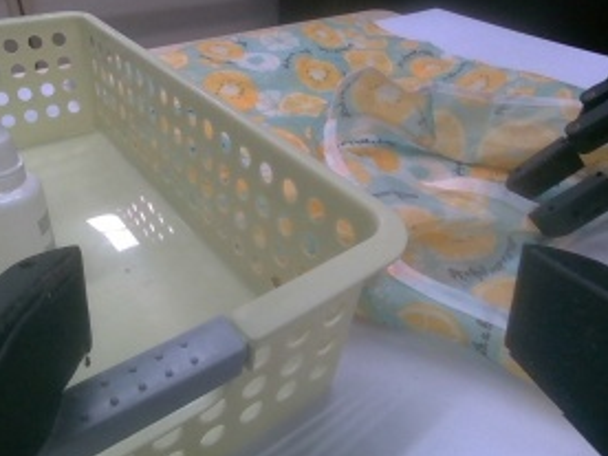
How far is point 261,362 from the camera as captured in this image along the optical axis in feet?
0.464

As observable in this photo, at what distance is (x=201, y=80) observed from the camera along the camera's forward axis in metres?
0.395

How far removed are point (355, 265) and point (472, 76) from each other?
0.389 m

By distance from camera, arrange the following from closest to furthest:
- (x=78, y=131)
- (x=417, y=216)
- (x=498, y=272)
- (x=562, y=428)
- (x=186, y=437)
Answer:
(x=186, y=437)
(x=562, y=428)
(x=498, y=272)
(x=417, y=216)
(x=78, y=131)

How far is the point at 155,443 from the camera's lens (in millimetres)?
130

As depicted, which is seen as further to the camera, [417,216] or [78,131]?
[78,131]

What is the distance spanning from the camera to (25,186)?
19.3cm

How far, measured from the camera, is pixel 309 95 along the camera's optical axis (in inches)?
16.67

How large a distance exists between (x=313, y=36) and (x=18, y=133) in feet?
1.002

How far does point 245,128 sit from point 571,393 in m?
0.148

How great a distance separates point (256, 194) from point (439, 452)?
12.2cm

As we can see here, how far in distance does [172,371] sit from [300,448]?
0.099 m

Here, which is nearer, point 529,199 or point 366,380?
point 366,380

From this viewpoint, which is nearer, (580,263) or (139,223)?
(580,263)

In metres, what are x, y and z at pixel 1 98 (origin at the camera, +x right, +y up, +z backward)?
(-0.200, 0.086, -0.296)

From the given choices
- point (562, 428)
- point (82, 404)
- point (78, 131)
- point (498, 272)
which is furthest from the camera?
point (78, 131)

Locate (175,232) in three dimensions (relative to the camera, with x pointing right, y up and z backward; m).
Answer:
(-0.072, -0.002, -0.260)

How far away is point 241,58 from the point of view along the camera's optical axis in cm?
43.7

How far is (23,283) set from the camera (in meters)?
0.070

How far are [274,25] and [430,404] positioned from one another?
6.218ft

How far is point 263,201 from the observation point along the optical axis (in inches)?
7.99

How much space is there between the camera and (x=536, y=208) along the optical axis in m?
0.283

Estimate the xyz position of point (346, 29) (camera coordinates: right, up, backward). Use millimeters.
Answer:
(45, 217, -534)
